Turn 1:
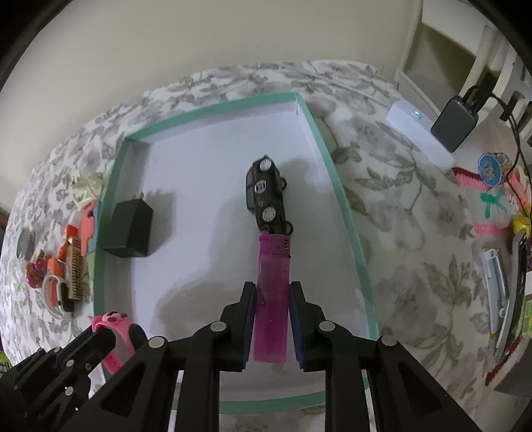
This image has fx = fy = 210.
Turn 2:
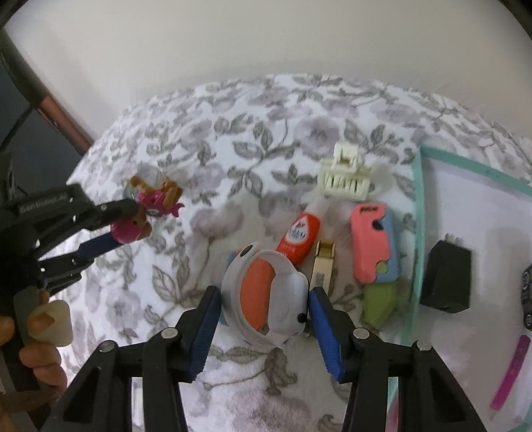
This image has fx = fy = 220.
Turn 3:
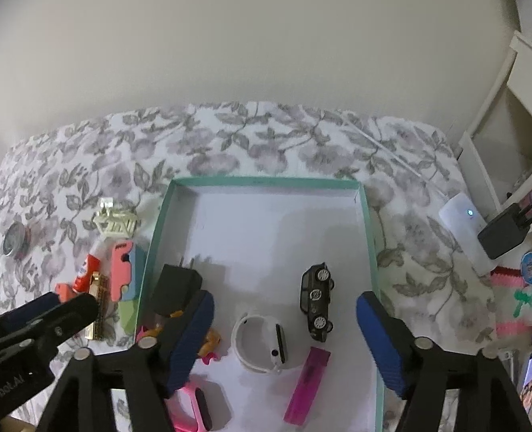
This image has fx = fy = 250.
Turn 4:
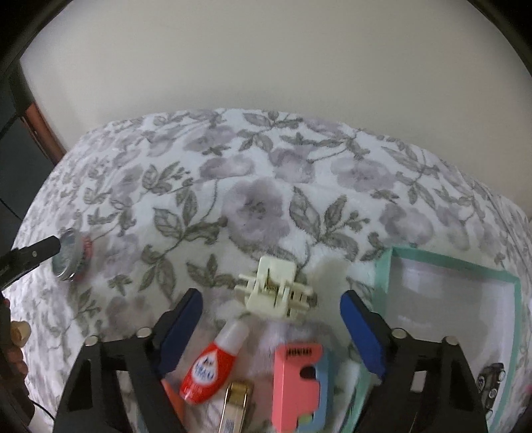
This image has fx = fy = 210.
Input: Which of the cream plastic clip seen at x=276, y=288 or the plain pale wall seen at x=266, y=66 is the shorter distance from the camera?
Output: The cream plastic clip
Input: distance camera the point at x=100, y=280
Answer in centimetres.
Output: Around 17.0 centimetres
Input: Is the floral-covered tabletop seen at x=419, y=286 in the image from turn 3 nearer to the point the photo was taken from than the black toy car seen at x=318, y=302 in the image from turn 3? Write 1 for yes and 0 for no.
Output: 0
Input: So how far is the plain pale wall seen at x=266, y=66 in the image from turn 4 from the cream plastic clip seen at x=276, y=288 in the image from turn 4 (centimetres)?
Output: Around 31.2 centimetres
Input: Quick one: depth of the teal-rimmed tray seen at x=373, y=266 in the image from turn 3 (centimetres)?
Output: Around 22.6 centimetres
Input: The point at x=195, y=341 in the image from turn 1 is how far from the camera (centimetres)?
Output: Around 6.9 centimetres
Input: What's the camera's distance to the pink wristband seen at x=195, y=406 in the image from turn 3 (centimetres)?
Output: Around 16.5 centimetres
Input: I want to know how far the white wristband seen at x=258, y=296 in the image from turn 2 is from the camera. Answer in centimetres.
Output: Around 17.0 centimetres
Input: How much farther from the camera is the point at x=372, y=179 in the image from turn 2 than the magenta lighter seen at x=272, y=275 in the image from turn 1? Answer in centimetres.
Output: 9.8 centimetres
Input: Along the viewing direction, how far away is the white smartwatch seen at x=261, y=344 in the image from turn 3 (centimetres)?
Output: Around 21.4 centimetres
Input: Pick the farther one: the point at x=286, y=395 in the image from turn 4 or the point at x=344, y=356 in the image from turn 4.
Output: The point at x=344, y=356 in the image from turn 4
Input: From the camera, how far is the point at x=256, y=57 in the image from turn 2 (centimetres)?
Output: Around 38.5 centimetres
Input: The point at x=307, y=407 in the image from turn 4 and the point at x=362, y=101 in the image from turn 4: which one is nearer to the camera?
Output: The point at x=307, y=407 in the image from turn 4
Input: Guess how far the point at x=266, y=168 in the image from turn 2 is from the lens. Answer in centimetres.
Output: Around 26.2 centimetres
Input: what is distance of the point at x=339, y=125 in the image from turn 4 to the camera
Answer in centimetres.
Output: Around 25.7 centimetres
